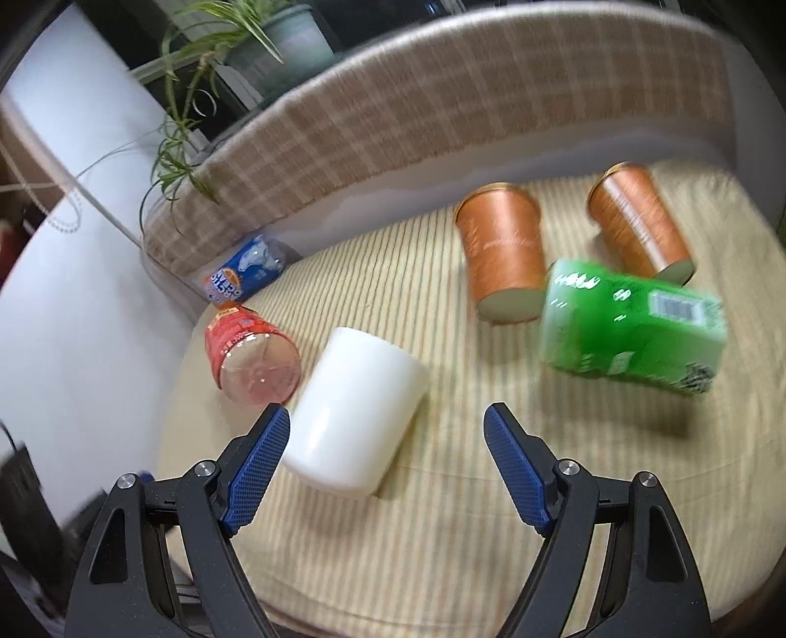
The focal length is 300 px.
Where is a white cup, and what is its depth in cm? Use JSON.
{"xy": [353, 412], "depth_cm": 16.0}
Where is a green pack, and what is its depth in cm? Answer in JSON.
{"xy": [634, 328], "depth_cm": 11.4}
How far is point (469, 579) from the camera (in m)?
0.128
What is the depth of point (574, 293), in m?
0.133
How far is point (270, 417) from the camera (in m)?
0.100
